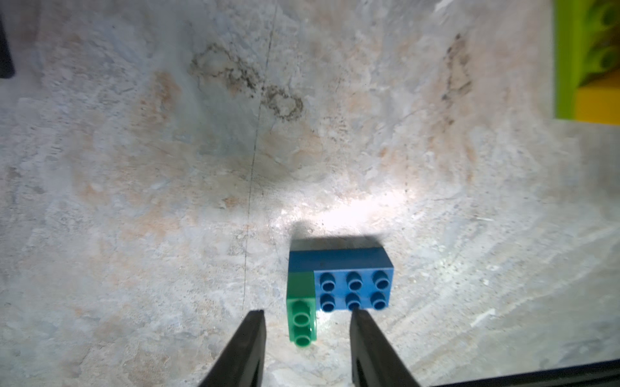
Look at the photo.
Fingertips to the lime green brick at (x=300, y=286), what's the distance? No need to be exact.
Roughly 3 cm.
